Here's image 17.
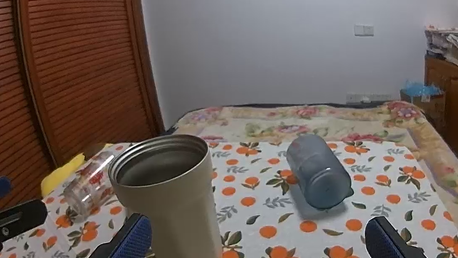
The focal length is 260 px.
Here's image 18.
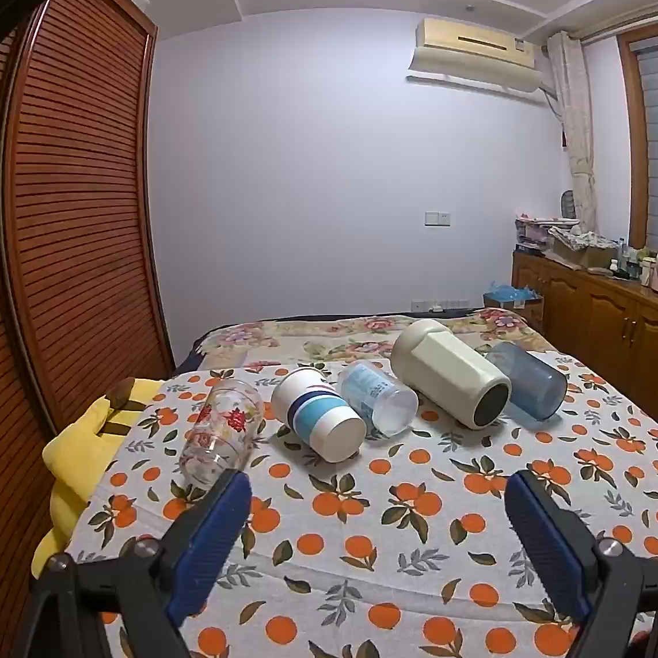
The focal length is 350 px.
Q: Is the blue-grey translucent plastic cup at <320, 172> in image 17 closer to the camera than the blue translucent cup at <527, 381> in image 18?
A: yes
